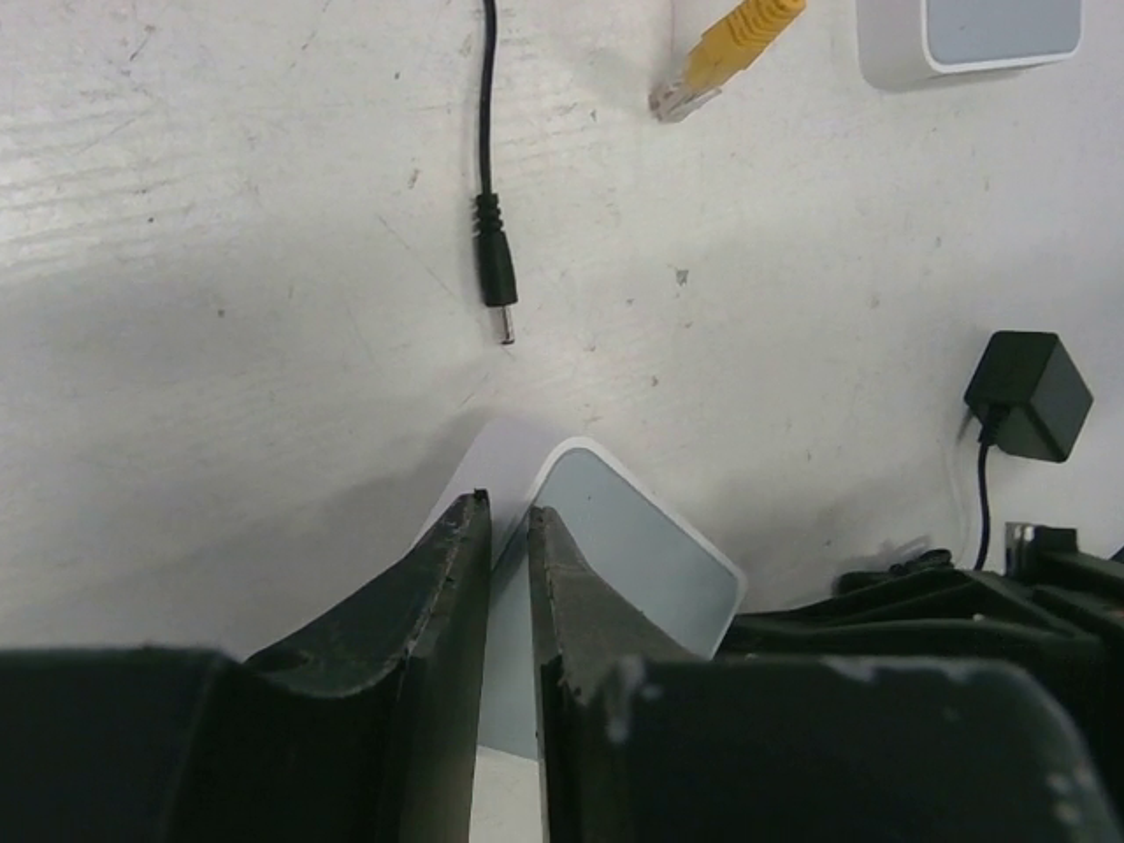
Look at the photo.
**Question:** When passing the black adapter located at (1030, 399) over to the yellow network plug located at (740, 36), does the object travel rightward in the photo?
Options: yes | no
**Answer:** no

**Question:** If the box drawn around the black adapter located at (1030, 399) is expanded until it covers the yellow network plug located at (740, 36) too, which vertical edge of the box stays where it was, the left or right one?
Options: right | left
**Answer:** right

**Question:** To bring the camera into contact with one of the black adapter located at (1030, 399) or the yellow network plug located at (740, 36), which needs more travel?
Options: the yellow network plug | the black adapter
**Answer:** the black adapter

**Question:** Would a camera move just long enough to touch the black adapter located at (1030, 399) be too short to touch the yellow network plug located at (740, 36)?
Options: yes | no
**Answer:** no

